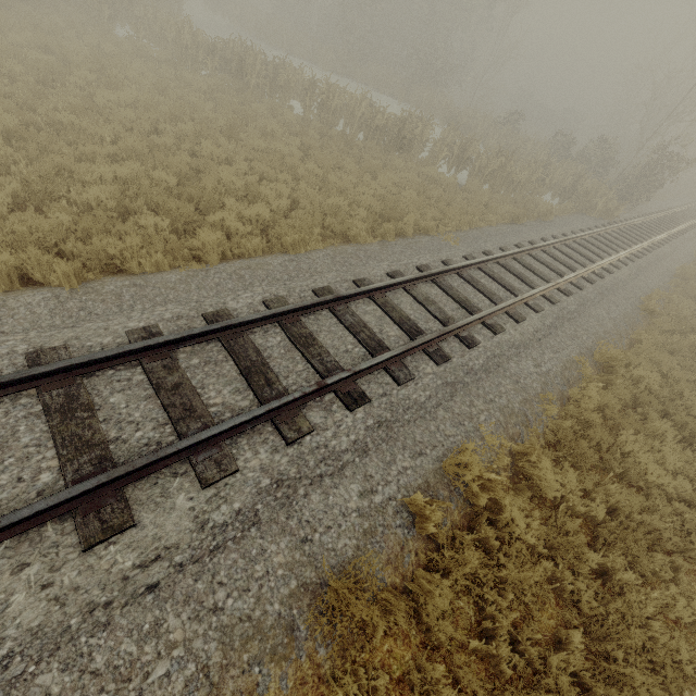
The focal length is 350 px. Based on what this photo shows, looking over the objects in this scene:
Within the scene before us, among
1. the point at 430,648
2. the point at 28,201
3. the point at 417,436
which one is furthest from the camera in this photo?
the point at 28,201

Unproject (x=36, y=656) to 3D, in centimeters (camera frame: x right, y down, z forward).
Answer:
(-236, 233, 263)

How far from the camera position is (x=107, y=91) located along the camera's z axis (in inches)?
439

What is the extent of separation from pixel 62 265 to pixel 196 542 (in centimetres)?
453

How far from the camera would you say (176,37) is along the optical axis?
16062mm

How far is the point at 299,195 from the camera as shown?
10117 millimetres

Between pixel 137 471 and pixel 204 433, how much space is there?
70 cm

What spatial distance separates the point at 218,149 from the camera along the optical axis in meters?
10.0

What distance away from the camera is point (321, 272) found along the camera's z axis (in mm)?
7402

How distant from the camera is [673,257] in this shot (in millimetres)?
17578

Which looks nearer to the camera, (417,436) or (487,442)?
(417,436)

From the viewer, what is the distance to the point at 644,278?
13.7 m

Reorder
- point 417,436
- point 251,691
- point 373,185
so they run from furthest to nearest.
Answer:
point 373,185 → point 417,436 → point 251,691

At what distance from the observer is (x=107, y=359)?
4.23 meters

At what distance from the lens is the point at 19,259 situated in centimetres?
541

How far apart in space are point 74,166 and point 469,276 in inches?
371

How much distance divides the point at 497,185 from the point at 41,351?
60.5 feet

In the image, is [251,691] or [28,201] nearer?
[251,691]

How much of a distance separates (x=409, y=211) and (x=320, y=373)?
8980 millimetres

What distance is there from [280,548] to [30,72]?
15.7m

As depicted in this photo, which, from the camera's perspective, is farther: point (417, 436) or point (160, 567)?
point (417, 436)

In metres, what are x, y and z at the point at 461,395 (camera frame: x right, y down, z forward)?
(1.97, 0.82, 6.02)

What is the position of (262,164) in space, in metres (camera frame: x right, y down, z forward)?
(-2.70, -5.80, 11.01)
